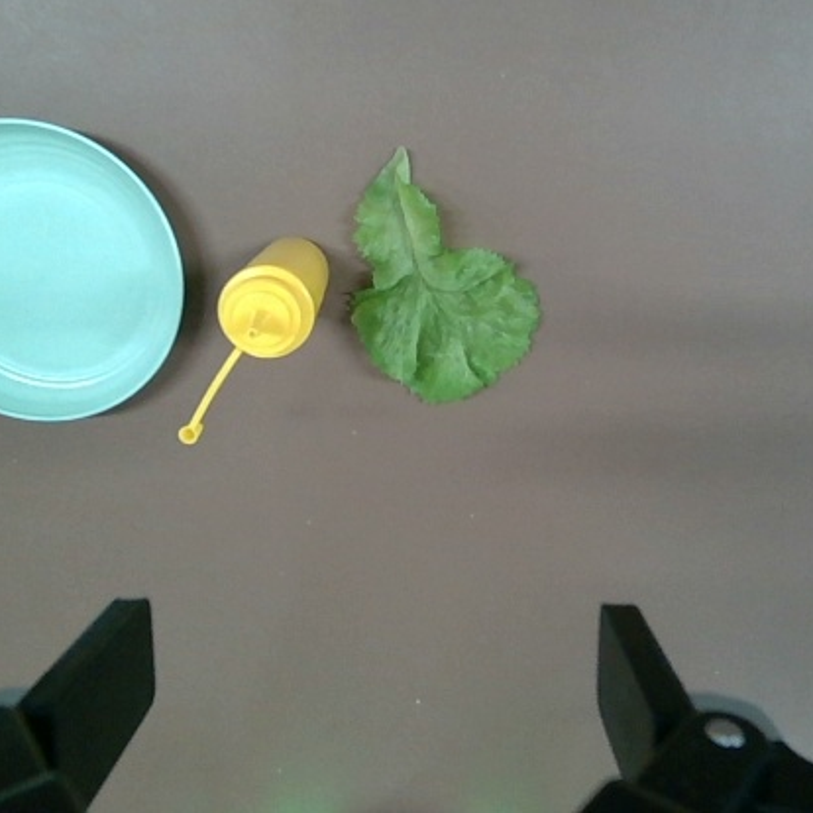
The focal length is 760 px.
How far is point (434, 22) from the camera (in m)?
0.473
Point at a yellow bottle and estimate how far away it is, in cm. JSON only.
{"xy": [268, 303], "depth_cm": 36.6}
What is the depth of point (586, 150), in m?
0.494
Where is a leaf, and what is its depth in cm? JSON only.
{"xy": [442, 317], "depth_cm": 51.3}
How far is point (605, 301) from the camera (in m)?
0.521
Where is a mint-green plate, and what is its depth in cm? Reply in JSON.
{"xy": [28, 273], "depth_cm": 50.9}
